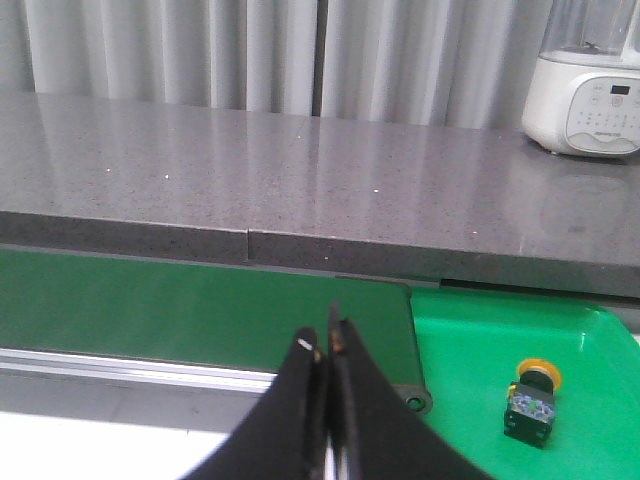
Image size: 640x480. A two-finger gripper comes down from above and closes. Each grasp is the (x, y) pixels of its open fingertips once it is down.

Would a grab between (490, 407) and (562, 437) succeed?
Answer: Yes

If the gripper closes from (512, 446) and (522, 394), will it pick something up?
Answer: Yes

